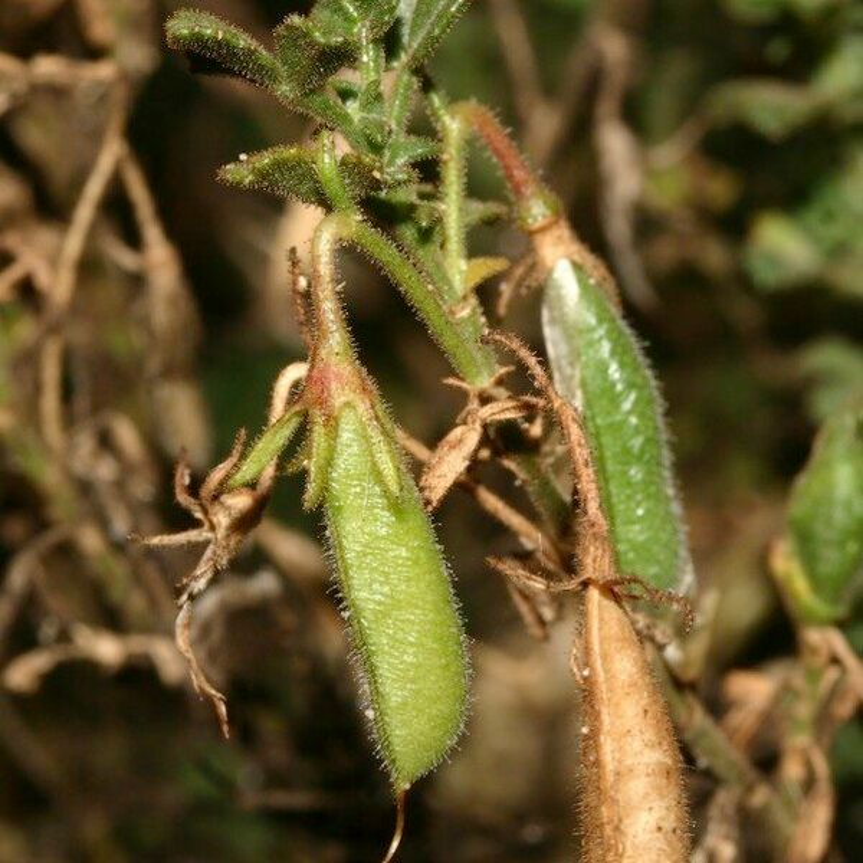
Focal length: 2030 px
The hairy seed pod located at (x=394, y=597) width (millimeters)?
4mm.
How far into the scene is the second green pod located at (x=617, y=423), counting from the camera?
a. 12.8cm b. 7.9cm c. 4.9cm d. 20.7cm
b
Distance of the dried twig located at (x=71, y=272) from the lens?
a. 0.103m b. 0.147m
a
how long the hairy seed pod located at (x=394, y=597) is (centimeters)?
1.3cm.
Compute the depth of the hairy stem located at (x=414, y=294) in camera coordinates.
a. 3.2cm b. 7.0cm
b
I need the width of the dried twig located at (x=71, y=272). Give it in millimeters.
1mm.
